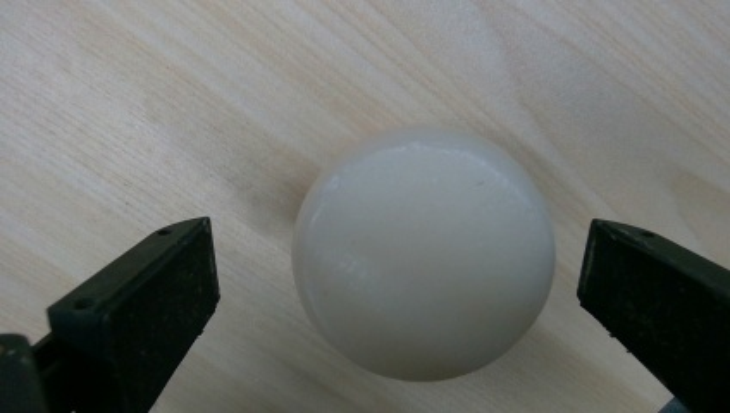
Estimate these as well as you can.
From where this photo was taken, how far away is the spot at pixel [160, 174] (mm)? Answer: 127 mm.
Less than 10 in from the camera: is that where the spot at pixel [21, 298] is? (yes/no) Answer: Yes.
